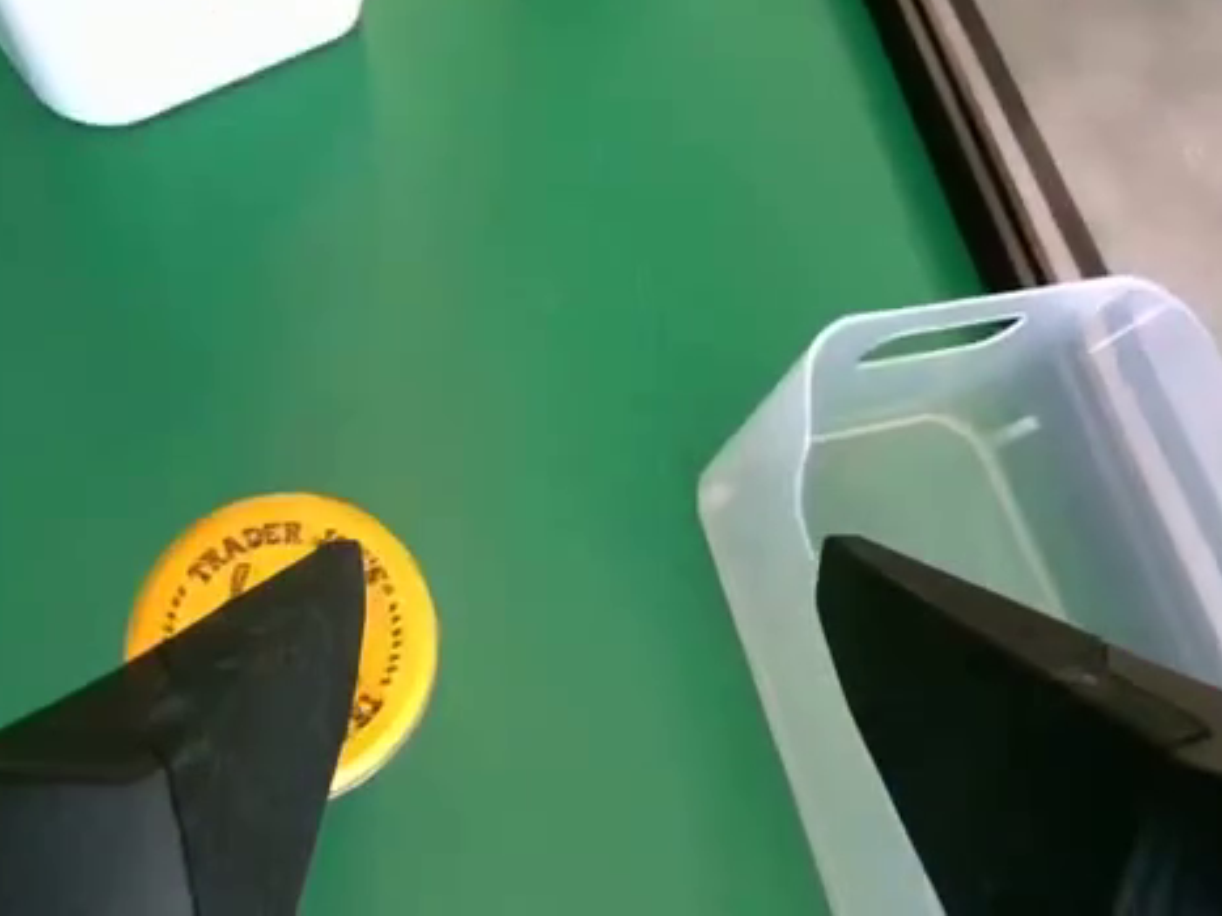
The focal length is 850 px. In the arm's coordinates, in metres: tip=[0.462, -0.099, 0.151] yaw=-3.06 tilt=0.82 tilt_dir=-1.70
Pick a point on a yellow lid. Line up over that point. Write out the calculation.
Yellow lid: at (393, 634)
Spot straight below the gripper: (429, 721)
Gap right in the image ≈ -0.021 m
Gap up in the image ≈ 0.001 m
Image right, in the arm's axes = (cos(yaw), sin(yaw)) = (cos(-3.06), sin(-3.06)) = (-0.997, -0.082)
Image up, in the arm's axes = (-sin(yaw), cos(yaw)) = (0.082, -0.997)
Move = gap right · image right + gap up · image up = -0.021 · (-0.997, -0.082) + 0.001 · (0.082, -0.997) = (0.021, 0.001) m
Goal = tip + move = (0.462, -0.099) + (0.021, 0.001) = (0.483, -0.098) m
Length of the move = √(0.021² + 0.001²) = 0.021 m
Lined up already (within 0.02 m)? 0.021 ≥ 0.02, so no
